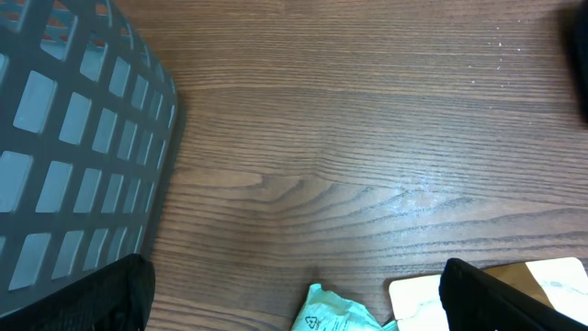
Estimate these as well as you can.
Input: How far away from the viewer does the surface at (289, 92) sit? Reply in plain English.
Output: From where the picture was taken, the surface at (289, 92) is about 29.6cm away.
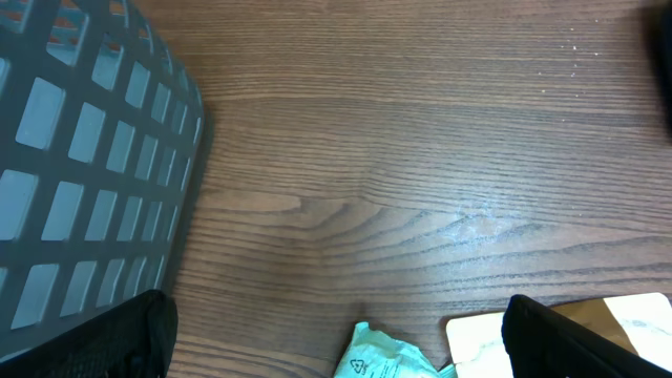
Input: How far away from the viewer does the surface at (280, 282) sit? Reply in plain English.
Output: From where the picture was taken, the surface at (280, 282) is about 27.2cm away.
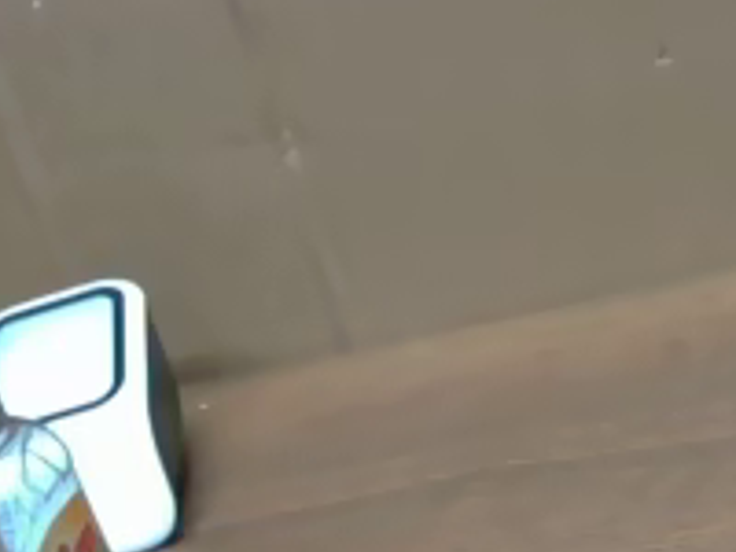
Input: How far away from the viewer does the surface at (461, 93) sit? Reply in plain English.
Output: From where the picture was taken, the surface at (461, 93) is about 59.7cm away.
